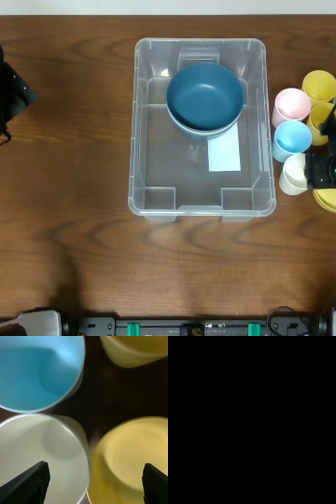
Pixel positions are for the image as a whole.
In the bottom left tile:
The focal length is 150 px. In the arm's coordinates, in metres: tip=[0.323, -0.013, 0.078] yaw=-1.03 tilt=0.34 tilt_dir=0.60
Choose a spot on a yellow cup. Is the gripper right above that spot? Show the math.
Yellow cup: at (151, 459)
Going straight down, the gripper lands at: (93, 469)
Error right in the image ≈ 0.068 m
Error up in the image ≈ -0.021 m (as if seen from straight overhead; perspective puts the point's pixel above the landing spot)
Image right, in the arm's axes = (cos(yaw), sin(yaw)) = (cos(-1.03), sin(-1.03)) = (0.515, -0.857)
Image up, in the arm's axes = (-sin(yaw), cos(yaw)) = (0.857, 0.515)
Move = error right × image right + error up × image up = 0.068 × (0.515, -0.857) + (-0.021) × (0.857, 0.515) = (0.017, -0.069) m
Target = tip + move = (0.323, -0.013) + (0.017, -0.069) = (0.340, -0.082) m
Distance to move = √(0.017² + (-0.069)²) = 0.071 m
Lined up (within 0.02 m)? 0.071 ≥ 0.02, so no
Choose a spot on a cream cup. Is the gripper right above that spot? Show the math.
Cream cup: at (35, 458)
Going straight down, the gripper lands at: (93, 469)
Error right in the image ≈ -0.064 m
Error up in the image ≈ -0.013 m (as if seen from straight overhead; perspective puts the point's pixel above the landing spot)
Image right, in the arm's axes = (cos(yaw), sin(yaw)) = (cos(-1.03), sin(-1.03)) = (0.515, -0.857)
Image up, in the arm's axes = (-sin(yaw), cos(yaw)) = (0.857, 0.515)
Move = error right × image right + error up × image up = -0.064 × (0.515, -0.857) + (-0.013) × (0.857, 0.515) = (-0.044, 0.048) m
Target = tip + move = (0.323, -0.013) + (-0.044, 0.048) = (0.279, 0.035) m
Distance to move = √((-0.044)² + 0.048²) = 0.065 m
Lined up (within 0.02 m)? 0.065 ≥ 0.02, so no
